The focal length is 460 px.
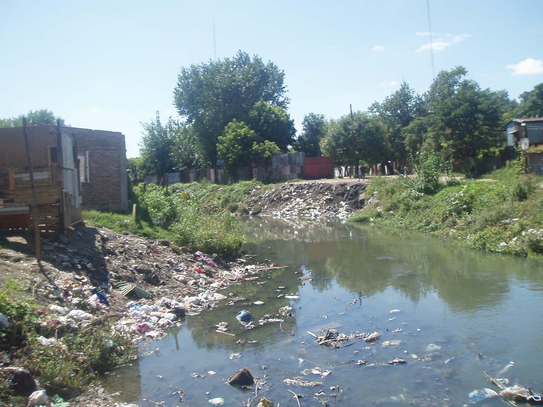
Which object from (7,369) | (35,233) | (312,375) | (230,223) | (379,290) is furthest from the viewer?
(230,223)

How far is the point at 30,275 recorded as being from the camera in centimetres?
721

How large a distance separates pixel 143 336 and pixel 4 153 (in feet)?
16.4

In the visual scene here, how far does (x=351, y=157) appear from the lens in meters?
35.8

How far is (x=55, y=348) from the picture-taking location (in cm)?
548

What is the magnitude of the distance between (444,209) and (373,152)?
16.8 meters

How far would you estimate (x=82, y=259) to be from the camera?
361 inches

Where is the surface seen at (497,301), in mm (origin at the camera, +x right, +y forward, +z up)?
(4315, 8734, -1871)

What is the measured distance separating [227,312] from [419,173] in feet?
54.0

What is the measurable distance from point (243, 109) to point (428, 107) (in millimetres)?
16242

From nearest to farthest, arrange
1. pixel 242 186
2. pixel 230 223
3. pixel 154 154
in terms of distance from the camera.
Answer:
pixel 230 223
pixel 242 186
pixel 154 154

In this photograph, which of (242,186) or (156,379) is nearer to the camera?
(156,379)

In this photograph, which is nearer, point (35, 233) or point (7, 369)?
point (7, 369)

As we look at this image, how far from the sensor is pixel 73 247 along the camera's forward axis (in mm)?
9484

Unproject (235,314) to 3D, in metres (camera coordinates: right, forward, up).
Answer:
(-0.68, 8.62, -2.10)

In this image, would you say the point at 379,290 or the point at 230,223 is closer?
the point at 379,290

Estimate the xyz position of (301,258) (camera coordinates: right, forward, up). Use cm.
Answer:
(97, 1466, -177)

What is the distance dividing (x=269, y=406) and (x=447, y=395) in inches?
81.0

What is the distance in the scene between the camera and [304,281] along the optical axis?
445 inches

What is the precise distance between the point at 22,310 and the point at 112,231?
6398mm

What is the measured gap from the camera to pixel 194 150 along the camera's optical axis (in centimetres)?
4544

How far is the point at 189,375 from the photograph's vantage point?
607cm

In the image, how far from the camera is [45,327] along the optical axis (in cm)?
584
